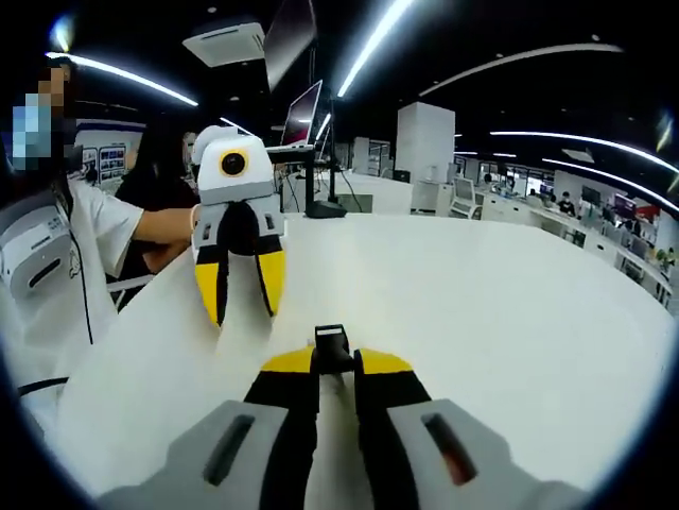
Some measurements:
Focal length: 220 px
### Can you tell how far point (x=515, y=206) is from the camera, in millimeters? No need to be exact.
2042

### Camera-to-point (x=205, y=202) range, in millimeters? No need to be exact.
195

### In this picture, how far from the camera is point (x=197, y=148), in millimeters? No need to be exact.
182

